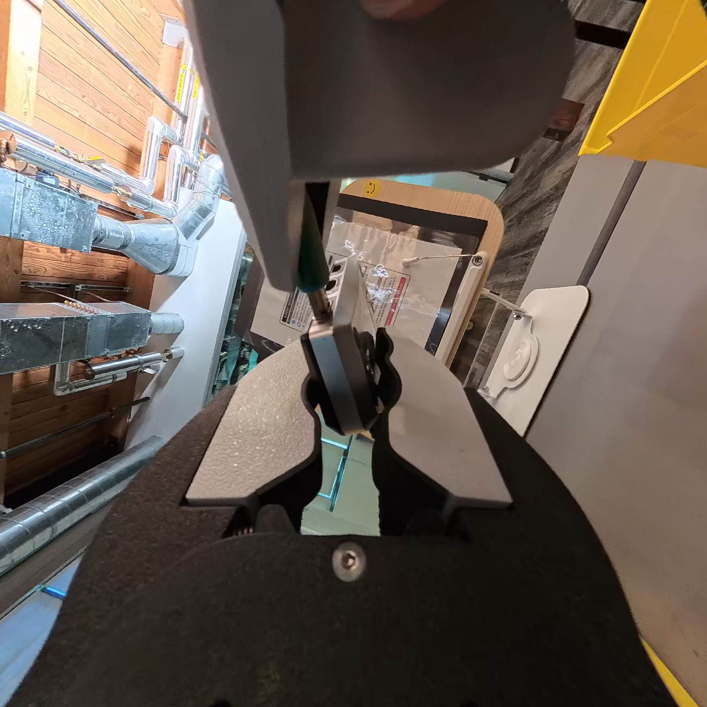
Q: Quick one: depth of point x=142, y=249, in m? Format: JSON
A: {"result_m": 2.265}
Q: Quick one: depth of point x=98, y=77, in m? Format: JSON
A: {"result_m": 2.173}
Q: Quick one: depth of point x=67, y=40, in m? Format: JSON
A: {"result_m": 1.935}
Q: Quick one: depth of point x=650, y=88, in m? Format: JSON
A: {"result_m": 0.247}
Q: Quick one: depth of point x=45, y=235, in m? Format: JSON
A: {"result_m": 1.625}
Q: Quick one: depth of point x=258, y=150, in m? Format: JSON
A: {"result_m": 0.054}
